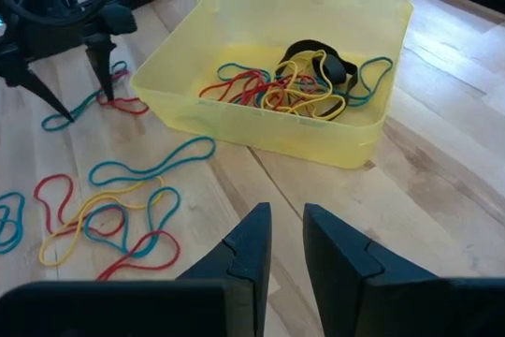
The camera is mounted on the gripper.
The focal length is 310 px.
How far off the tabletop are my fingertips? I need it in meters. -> The tips are 0.142 m up.
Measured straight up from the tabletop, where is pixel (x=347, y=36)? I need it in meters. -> It's 0.021 m up.
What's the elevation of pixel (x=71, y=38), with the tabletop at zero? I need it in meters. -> Its height is 0.099 m.
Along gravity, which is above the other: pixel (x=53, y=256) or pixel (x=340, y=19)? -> Pixel (x=340, y=19) is higher.
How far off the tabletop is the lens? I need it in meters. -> The camera is at 0.242 m.
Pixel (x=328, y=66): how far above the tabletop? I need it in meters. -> Its height is 0.026 m.
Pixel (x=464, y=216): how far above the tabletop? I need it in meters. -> Its height is 0.000 m.
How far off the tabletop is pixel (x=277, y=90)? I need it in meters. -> It's 0.023 m up.
